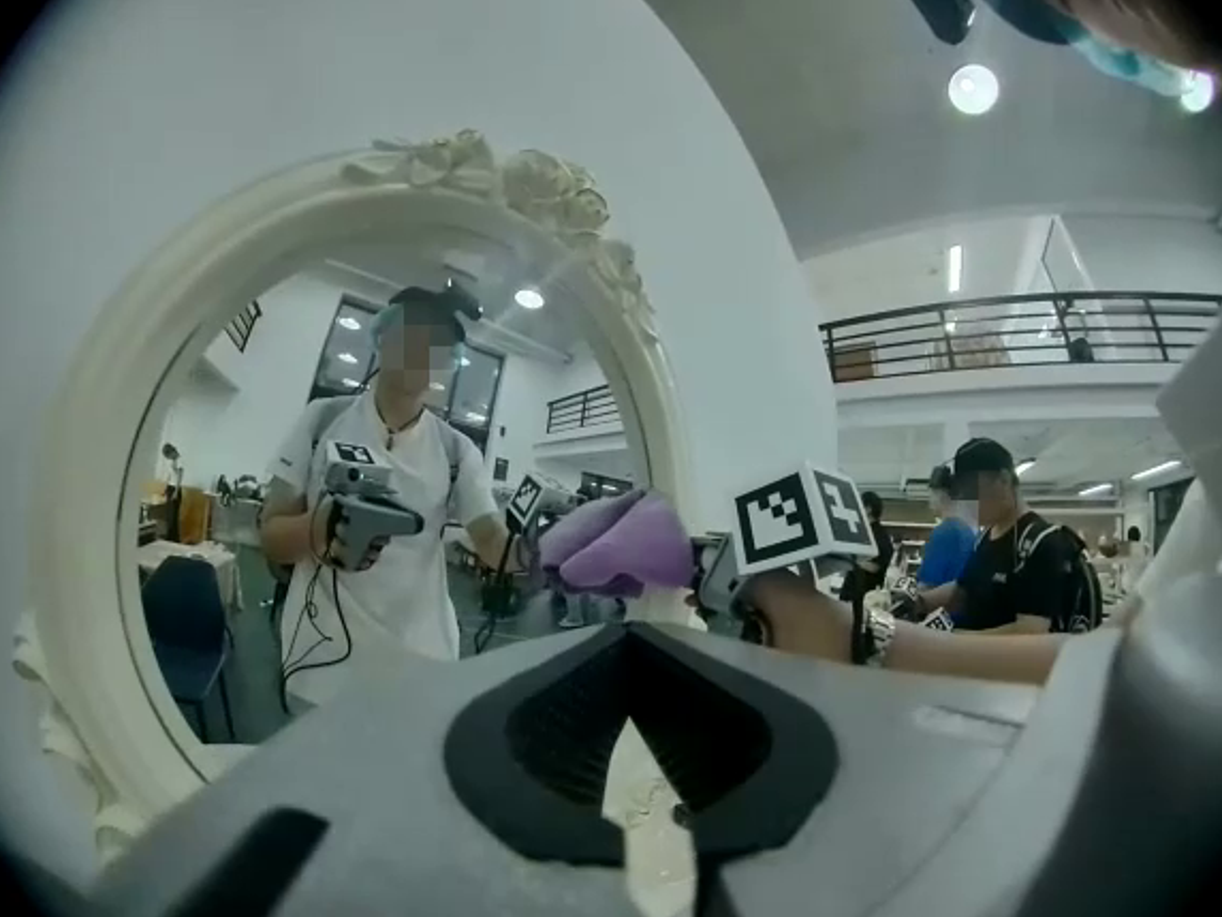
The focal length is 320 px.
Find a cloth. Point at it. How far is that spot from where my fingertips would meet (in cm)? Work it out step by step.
Where the fingertips would meet: at (639, 618), depth ≈ 11.0 cm
Cloth: at (620, 541), depth ≈ 29.2 cm
Ahead = object depth - fingertip depth = 29.2 - 11.0 = 18.2 cm
Right of the fingertips ≈ -0.5 cm
Down from the fingertips ≈ 1.3 cm
Total distance = √(ahead² + right² + down²) = √(18.2² + (-0.5)² + 1.3²) = 18.3 cm
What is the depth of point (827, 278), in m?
3.572
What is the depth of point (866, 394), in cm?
287.3
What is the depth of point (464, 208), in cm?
19.1
